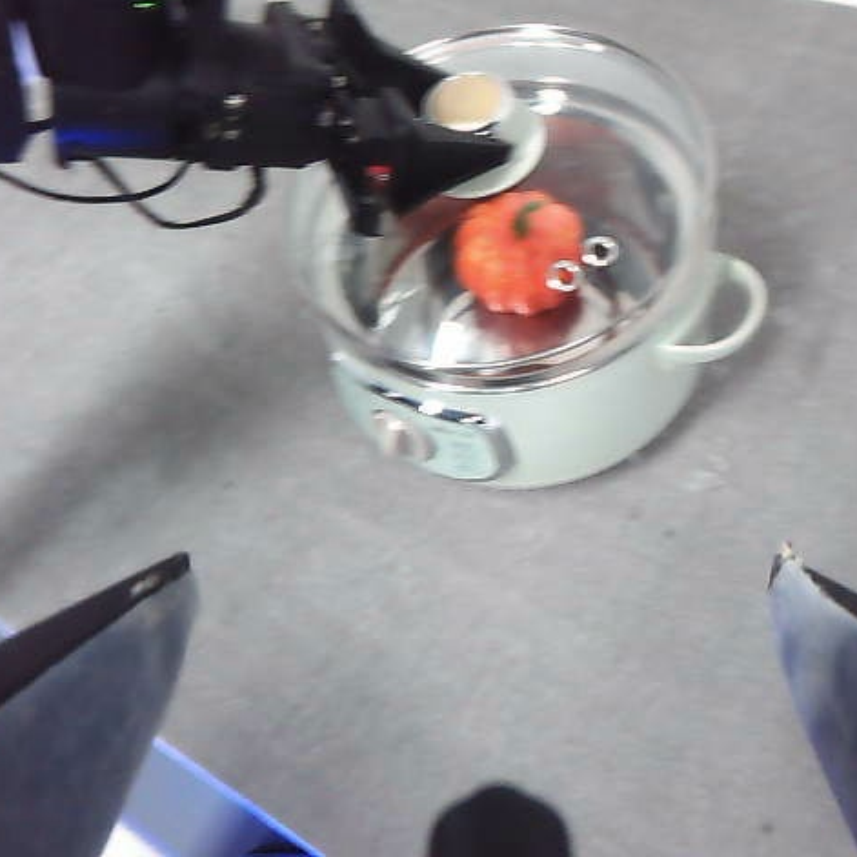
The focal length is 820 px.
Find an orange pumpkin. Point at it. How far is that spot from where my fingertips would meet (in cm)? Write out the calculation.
Where the fingertips would meet: at (485, 575), depth: about 13.4 cm
Orange pumpkin: at (512, 257), depth: about 50.6 cm
Ahead = object depth - fingertip depth = 50.6 - 13.4 = 37.2 cm
Right of the fingertips: about 1.6 cm
Down from the fingertips: about -12.5 cm
Distance = sqrt(ahead^2 + right^2 + down^2) = sqrt(37.2^2 + 1.6^2 + (-12.5)^2) = 39.3 cm
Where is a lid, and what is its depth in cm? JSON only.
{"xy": [617, 148], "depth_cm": 51.7}
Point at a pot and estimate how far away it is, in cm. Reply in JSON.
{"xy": [617, 412], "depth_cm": 46.0}
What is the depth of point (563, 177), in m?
0.546
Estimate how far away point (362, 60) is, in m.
0.441
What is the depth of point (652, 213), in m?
0.515
